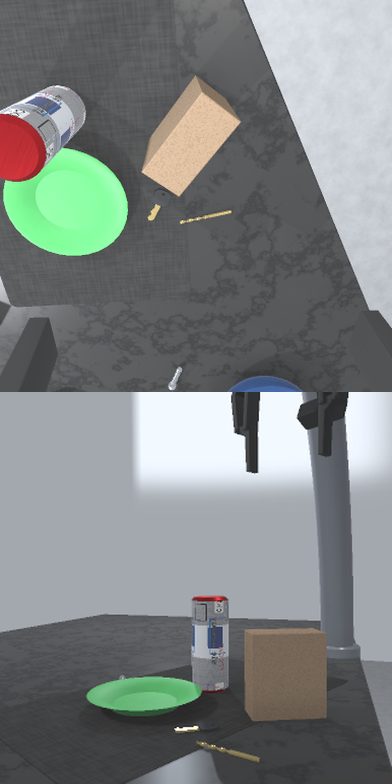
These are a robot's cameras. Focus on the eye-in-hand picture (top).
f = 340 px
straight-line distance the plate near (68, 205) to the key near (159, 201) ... 111 mm
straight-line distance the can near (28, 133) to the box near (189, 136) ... 123 mm
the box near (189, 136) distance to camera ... 281 mm
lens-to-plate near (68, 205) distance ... 410 mm
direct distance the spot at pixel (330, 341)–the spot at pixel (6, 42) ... 597 mm
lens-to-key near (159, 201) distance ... 415 mm
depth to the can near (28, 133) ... 237 mm
